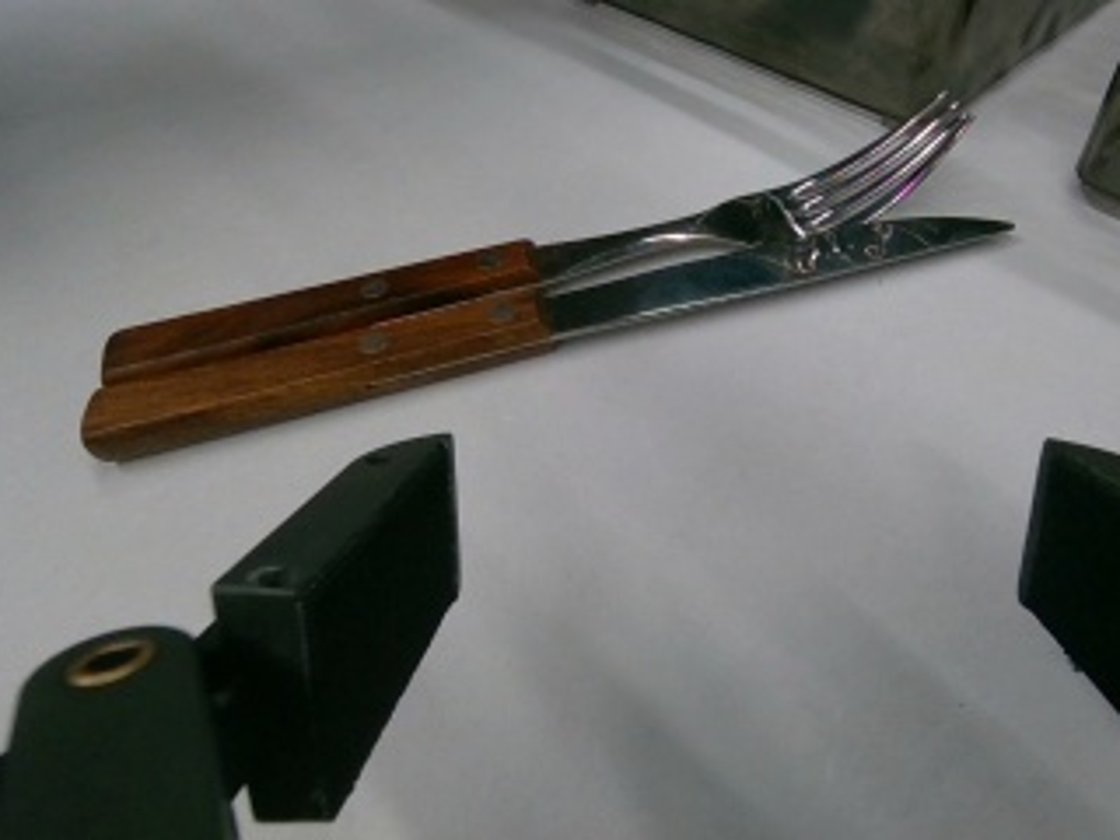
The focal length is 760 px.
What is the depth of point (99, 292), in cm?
19.3
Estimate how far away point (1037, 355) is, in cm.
15.4
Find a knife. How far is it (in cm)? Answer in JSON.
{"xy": [162, 411], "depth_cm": 15.1}
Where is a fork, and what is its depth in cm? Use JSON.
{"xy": [848, 194], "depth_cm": 18.2}
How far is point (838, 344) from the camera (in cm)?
16.0
